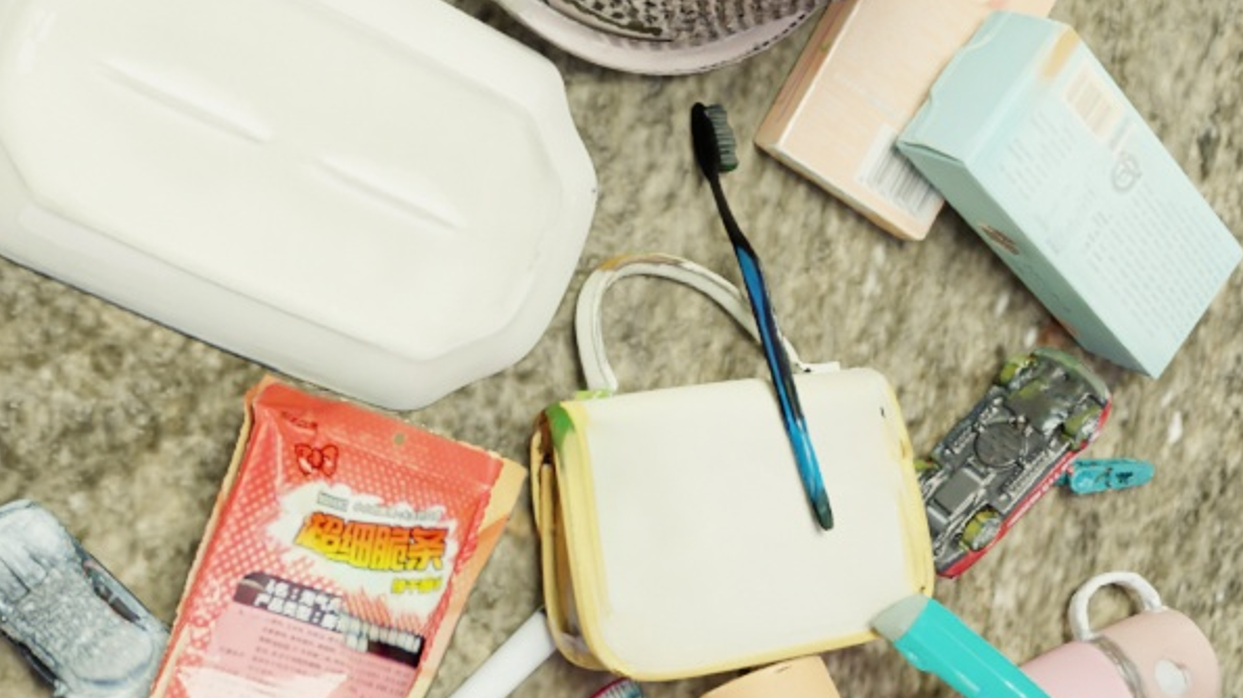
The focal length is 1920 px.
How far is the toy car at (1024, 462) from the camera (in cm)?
87.7
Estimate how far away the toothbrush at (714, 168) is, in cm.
80.5
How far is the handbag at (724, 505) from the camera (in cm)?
82.2
